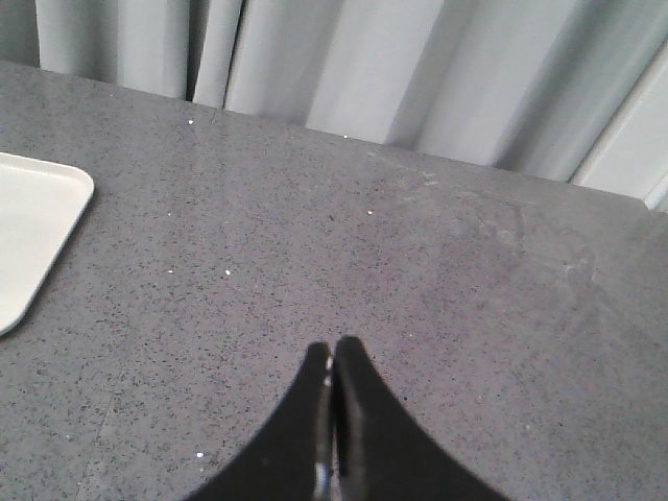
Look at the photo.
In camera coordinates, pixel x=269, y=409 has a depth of 0.409 m.
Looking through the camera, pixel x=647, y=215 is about 0.781 m away.
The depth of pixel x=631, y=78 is 0.694 m.
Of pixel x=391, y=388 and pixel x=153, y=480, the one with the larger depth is pixel x=391, y=388.
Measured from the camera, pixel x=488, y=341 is 0.517 m away.
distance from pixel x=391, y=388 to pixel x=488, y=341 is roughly 0.127 m
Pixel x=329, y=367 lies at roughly 0.099 m from the camera.
